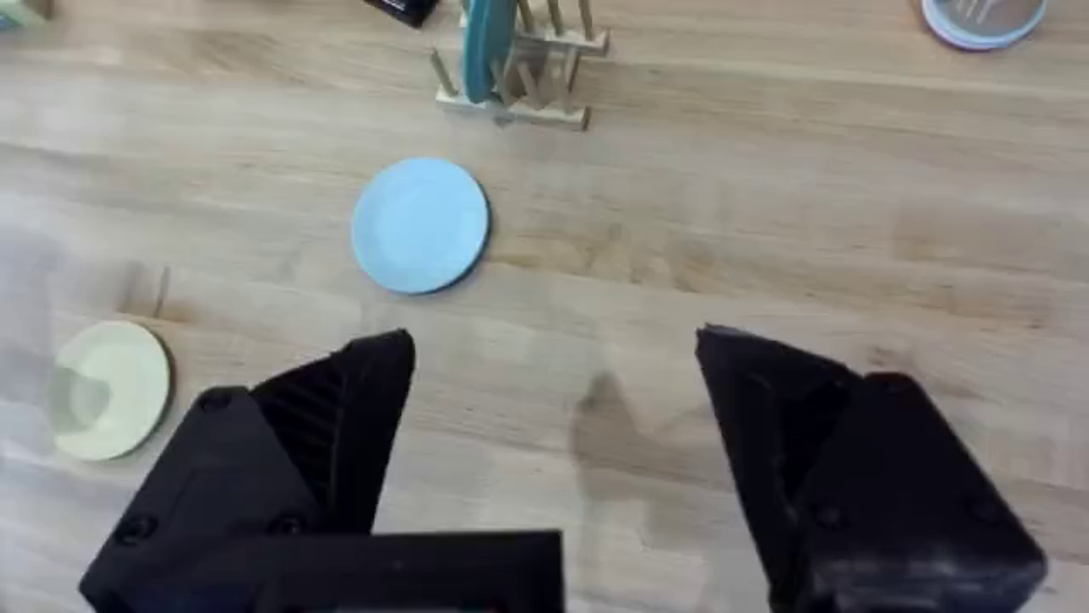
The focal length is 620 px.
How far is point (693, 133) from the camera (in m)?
0.489
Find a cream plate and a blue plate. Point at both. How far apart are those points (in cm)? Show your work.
Cream plate: pixel (109, 389), depth ≈ 52.3 cm
Blue plate: pixel (421, 223), depth ≈ 50.5 cm
Offset in the image plane ≈ 29.9 cm
Depth offset = 52.3 - 50.5 = 1.8 cm
Distance = √(offset in the image plane² + depth offset²) = √(29.9² + 1.8²) = 30.0 cm
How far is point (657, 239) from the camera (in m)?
0.476
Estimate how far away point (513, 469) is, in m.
0.457
